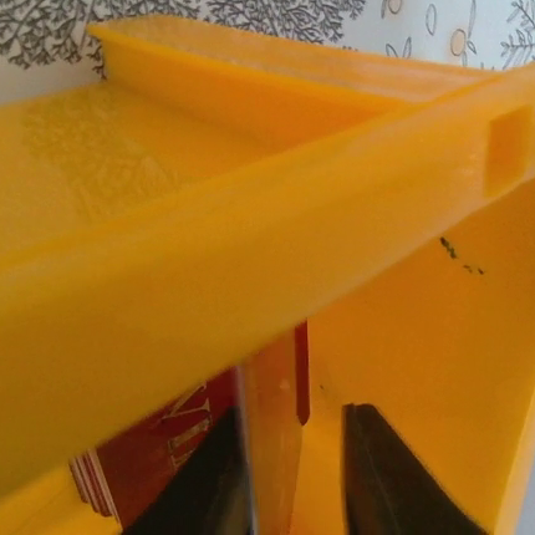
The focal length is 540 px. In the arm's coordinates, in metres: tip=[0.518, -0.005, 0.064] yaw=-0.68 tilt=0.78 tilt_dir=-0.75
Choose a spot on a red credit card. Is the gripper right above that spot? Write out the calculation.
Red credit card: pixel (142, 460)
Where the gripper would land: (168, 318)
Offset right in the picture ~ -0.021 m
Offset up in the picture ~ -0.014 m
Picture right, in the arm's axes = (cos(yaw), sin(yaw)) = (cos(-0.68), sin(-0.68)) = (0.778, -0.629)
Picture up, in the arm's axes = (-sin(yaw), cos(yaw)) = (0.629, 0.778)
Move = offset right * picture right + offset up * picture up = -0.021 * (0.778, -0.629) + (-0.014) * (0.629, 0.778) = (-0.025, 0.002) m
New position = tip + move = (0.518, -0.005) + (-0.025, 0.002) = (0.493, -0.003) m
Length of the move = sqrt((-0.025)**2 + 0.002**2) = 0.025 m
Lined up (within 0.02 m)? 0.025 >= 0.02, so no
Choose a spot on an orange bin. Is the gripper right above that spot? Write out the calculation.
Orange bin: pixel (142, 286)
Where the gripper would land: (168, 318)
Offset right in the picture ~ -0.033 m
Offset up in the picture ~ 0.053 m
Picture right, in the arm's axes = (cos(yaw), sin(yaw)) = (cos(-0.68), sin(-0.68)) = (0.778, -0.629)
Picture up, in the arm's axes = (-sin(yaw), cos(yaw)) = (0.629, 0.778)
Move = offset right * picture right + offset up * picture up = -0.033 * (0.778, -0.629) + 0.053 * (0.629, 0.778) = (0.008, 0.062) m
New position = tip + move = (0.518, -0.005) + (0.008, 0.062) = (0.526, 0.057) m
Length of the move = sqrt(0.008**2 + 0.062**2) = 0.063 m
Lined up (within 0.02 m)? 0.063 >= 0.02, so no
